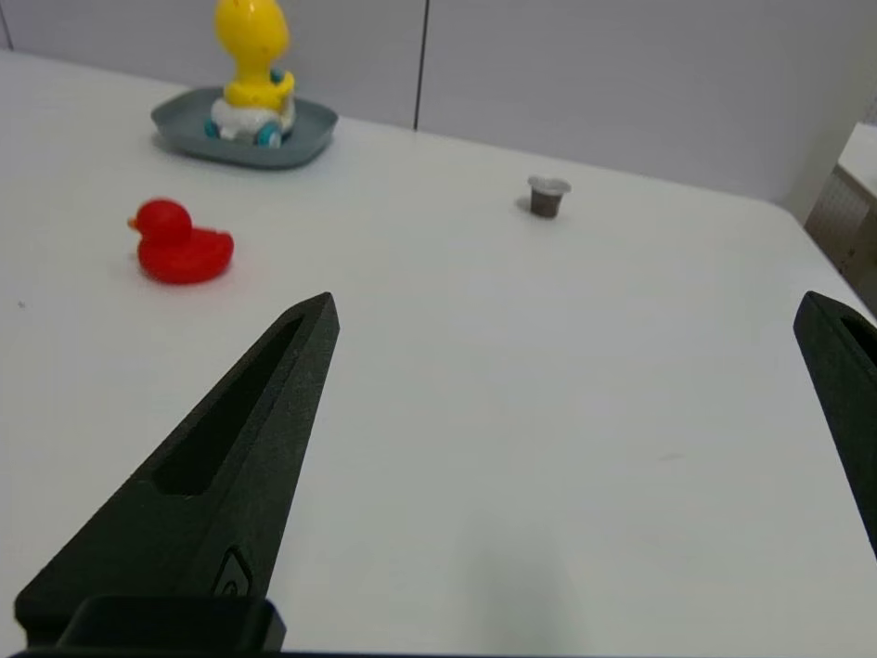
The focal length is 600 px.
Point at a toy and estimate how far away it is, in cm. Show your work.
Position in the image: (184, 251)
Edge pixels: (156, 279), (191, 221)
Span in pixels = √((191 - 156)² + (279 - 221)²) = 68 px
Real span ≈ 3.8 cm
Depth = focal length × real span / span in pixels = 600 × 3.8 / 68 = 33.5 cm
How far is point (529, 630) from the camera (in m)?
0.22
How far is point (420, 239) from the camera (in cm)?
43.6
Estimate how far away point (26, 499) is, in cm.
22.2
